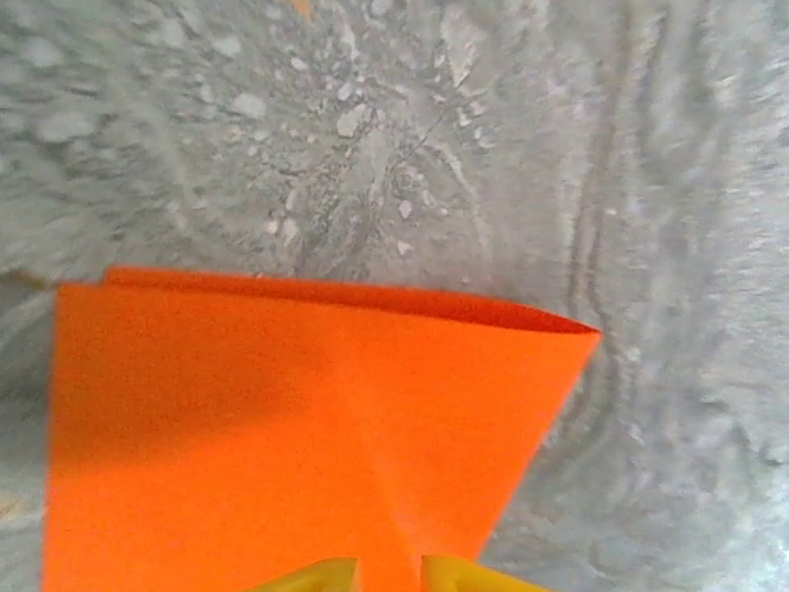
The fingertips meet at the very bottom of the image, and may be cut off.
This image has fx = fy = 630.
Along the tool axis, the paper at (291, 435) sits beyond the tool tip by 2.7cm.
